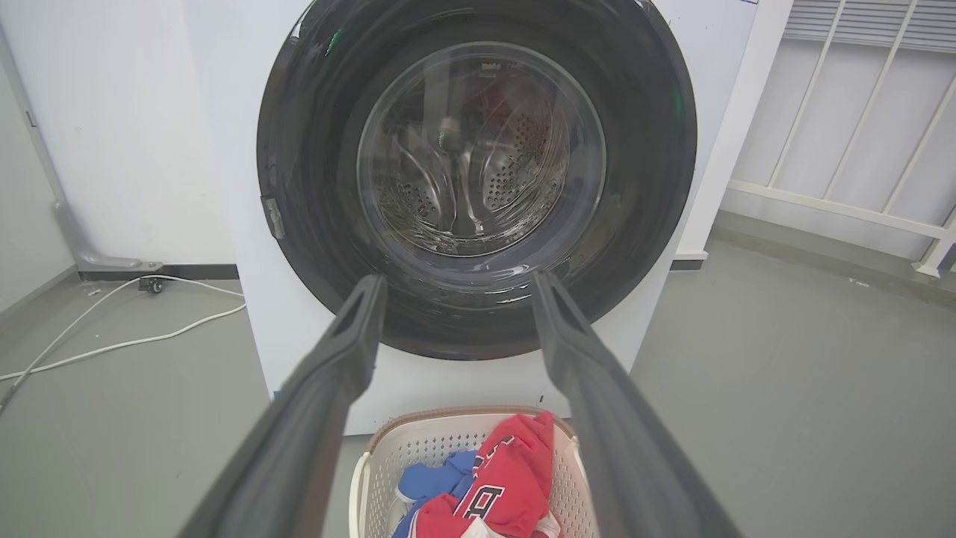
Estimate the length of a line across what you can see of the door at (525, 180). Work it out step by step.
True size ≈ 48.4 cm
Endpoints: (259, 180), (689, 180)
Size in pixels = 689 - 259 = 430 px
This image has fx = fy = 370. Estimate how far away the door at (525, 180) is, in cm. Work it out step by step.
Depth = focal length · true size / size in pixels = 370 · 48.4 / 430 = 41.6 cm
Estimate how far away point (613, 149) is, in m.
0.431
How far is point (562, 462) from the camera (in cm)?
53.7
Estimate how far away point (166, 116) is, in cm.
86.8
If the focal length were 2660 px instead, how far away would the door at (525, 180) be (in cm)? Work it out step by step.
Depth = focal length · true size / size in pixels = 2660 · 48.4 / 430 = 299.4 cm
